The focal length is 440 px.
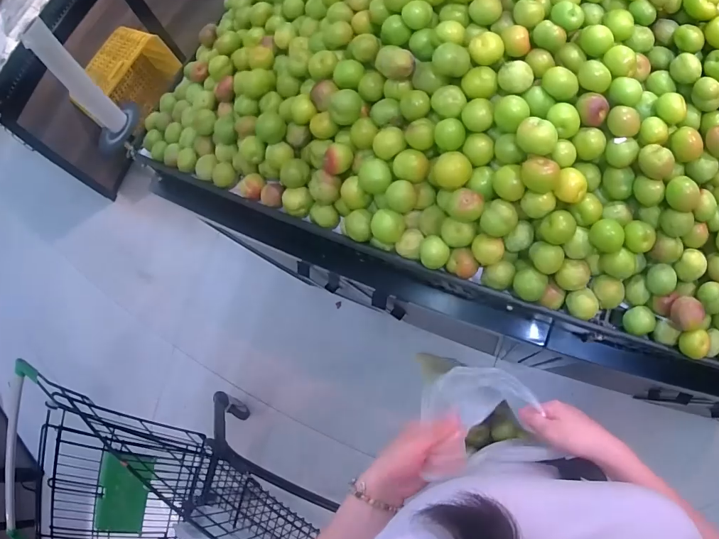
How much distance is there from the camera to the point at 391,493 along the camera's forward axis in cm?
39.4

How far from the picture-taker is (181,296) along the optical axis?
5.496ft

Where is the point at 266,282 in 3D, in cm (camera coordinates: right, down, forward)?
(-32.8, 4.8, 151.1)

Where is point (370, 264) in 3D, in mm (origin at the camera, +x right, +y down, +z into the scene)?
(16, -7, 642)

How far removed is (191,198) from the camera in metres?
0.768

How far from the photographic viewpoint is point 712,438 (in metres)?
1.038

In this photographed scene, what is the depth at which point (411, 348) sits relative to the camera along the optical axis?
4.499ft

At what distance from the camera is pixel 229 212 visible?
2.370 feet

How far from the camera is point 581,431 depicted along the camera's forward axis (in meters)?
0.397

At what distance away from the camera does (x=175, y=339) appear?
5.458 ft

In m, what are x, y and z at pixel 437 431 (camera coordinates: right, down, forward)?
(0.067, 0.156, 0.396)

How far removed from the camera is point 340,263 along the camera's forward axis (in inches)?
26.74
